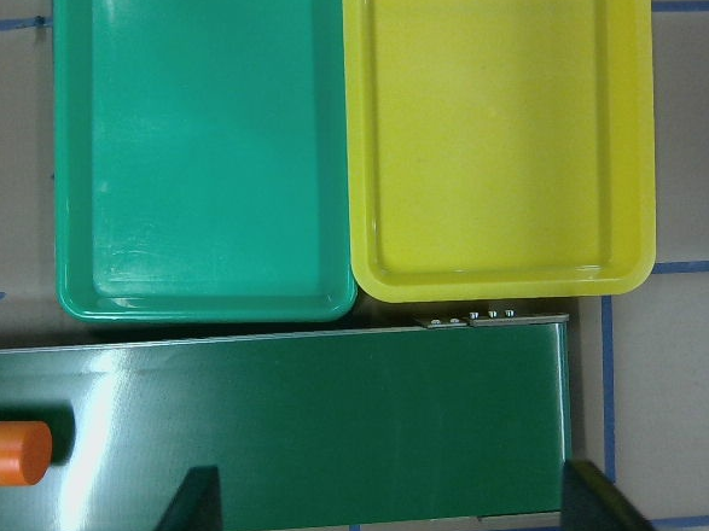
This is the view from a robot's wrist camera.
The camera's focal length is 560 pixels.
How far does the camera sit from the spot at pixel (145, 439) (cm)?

Around 43.0 centimetres.

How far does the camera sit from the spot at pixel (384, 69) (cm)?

Around 49.9 centimetres.

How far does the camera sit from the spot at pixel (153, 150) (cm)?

Around 49.2 centimetres.

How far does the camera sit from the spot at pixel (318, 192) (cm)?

Around 50.0 centimetres.

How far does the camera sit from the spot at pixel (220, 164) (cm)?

Around 49.5 centimetres.

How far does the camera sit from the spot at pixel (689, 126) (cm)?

Around 51.6 centimetres.

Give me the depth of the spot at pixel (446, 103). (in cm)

Around 50.5 centimetres.

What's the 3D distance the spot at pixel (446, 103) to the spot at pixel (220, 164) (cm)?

Around 21.0 centimetres.

